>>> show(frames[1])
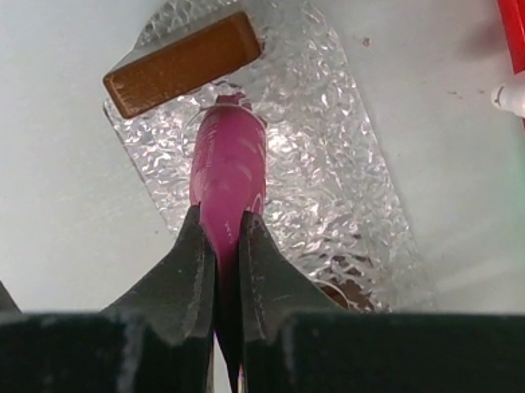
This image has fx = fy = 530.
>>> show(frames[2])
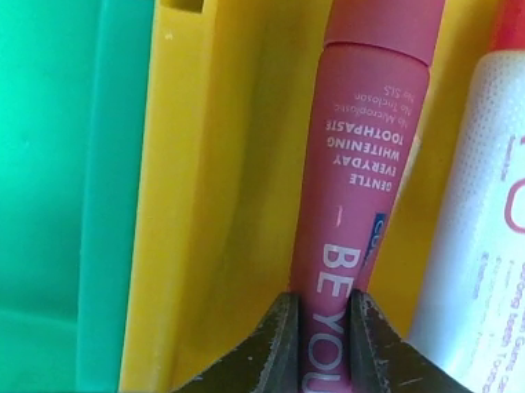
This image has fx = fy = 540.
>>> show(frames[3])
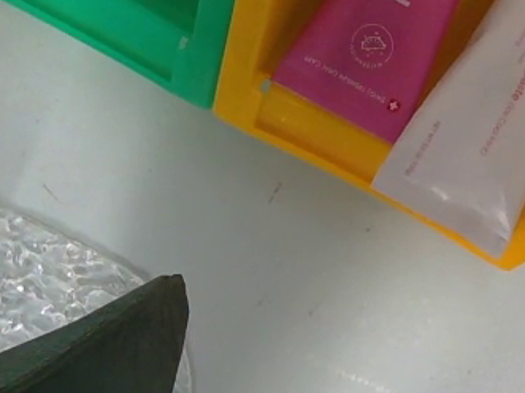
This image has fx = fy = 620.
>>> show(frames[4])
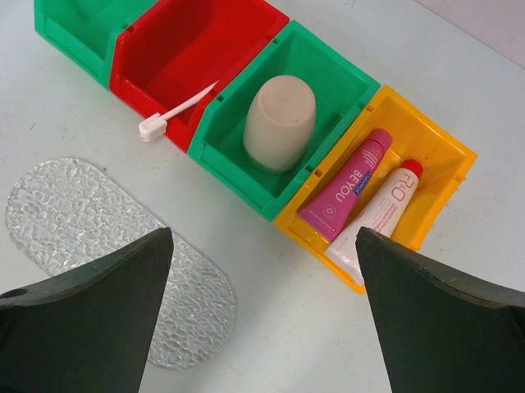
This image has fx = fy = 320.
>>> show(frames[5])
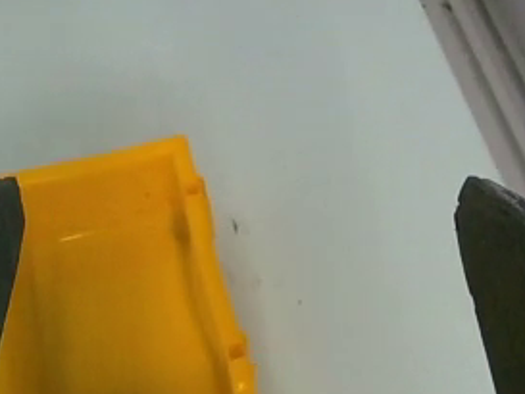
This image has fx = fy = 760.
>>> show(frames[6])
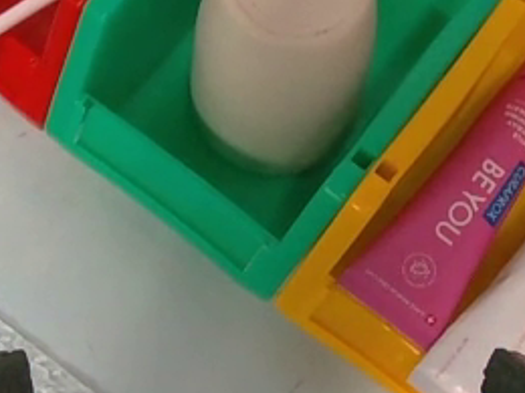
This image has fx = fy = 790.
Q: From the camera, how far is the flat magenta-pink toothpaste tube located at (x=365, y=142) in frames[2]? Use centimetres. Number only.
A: 13.0
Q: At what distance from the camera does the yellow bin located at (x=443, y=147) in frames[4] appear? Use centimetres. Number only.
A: 32.9
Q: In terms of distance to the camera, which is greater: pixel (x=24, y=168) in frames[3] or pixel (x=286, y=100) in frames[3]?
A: pixel (x=24, y=168) in frames[3]
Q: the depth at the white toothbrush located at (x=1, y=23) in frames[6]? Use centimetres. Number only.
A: 32.8
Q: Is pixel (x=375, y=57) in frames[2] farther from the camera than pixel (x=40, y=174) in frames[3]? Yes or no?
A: no
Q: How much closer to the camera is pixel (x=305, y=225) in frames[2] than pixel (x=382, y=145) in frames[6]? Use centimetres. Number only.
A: 14.9
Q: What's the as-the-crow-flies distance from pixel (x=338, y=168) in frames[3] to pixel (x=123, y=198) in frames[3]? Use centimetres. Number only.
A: 9.7
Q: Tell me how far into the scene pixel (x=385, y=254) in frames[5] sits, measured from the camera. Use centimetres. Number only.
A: 46.7
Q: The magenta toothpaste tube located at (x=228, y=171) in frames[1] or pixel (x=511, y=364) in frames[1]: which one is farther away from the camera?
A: magenta toothpaste tube located at (x=228, y=171) in frames[1]
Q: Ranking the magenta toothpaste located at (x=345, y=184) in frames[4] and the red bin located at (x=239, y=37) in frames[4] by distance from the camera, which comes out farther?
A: red bin
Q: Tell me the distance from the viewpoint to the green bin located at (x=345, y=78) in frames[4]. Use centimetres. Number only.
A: 34.8
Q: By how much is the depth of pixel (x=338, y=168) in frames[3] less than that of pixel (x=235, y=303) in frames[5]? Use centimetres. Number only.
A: 24.9
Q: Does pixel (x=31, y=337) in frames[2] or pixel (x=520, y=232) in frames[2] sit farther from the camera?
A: pixel (x=31, y=337) in frames[2]
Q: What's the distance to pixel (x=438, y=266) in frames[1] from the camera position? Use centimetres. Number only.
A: 32.9
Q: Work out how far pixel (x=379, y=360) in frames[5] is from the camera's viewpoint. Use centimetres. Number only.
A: 43.8
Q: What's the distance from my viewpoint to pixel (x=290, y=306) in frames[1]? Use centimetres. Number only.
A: 8.3
